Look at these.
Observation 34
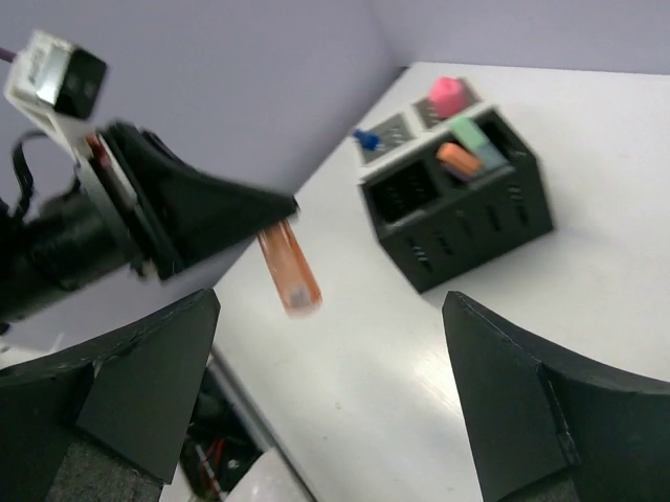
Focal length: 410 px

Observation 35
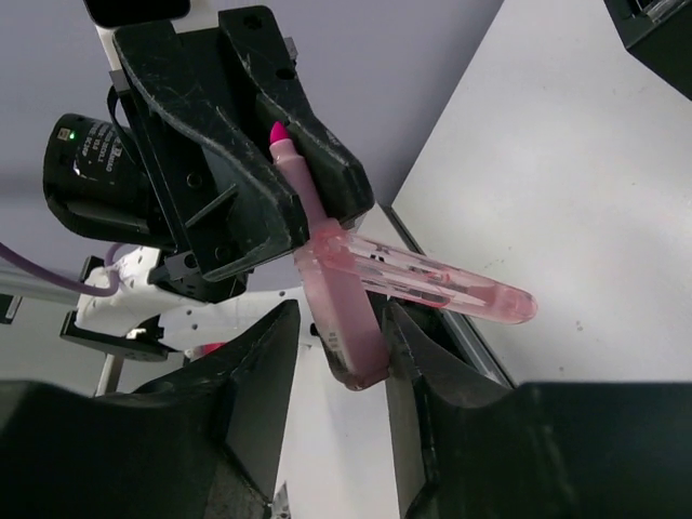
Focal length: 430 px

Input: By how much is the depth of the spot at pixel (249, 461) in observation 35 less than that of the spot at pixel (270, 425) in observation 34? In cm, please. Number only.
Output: 46.3
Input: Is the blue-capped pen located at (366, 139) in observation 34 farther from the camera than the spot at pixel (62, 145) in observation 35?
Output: Yes.
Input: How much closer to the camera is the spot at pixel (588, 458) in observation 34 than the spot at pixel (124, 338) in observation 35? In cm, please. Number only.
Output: 39.2
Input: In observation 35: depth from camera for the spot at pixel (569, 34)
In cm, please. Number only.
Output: 45.4
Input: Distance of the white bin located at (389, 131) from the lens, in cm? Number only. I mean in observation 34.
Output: 59.2
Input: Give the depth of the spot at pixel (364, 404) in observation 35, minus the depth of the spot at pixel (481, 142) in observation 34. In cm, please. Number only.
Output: 15.9
